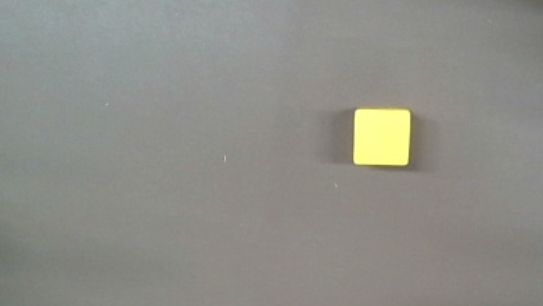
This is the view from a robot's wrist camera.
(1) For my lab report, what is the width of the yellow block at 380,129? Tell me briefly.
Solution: Something like 4.9 centimetres.
